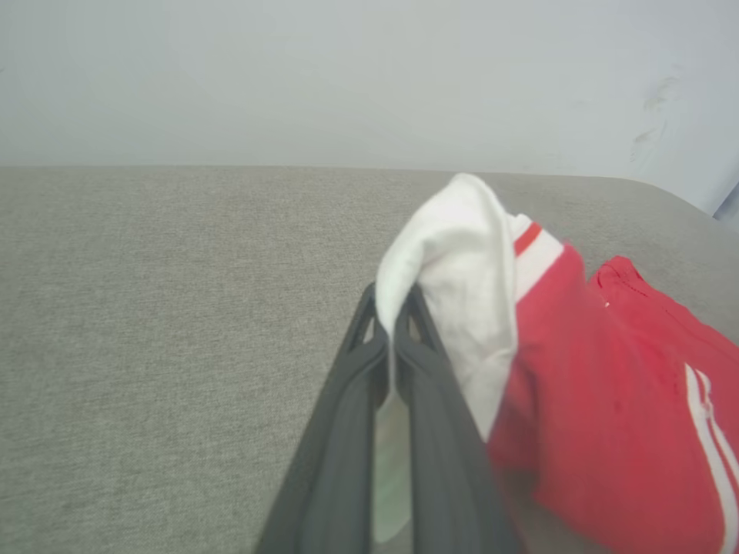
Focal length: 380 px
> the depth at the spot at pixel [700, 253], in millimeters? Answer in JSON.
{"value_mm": 383}
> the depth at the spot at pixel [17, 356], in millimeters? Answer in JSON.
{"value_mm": 197}
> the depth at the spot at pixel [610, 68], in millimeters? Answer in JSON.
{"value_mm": 614}
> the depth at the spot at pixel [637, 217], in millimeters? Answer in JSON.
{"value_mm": 432}
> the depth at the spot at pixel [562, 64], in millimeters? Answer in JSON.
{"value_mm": 587}
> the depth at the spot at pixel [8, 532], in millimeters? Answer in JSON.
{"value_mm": 145}
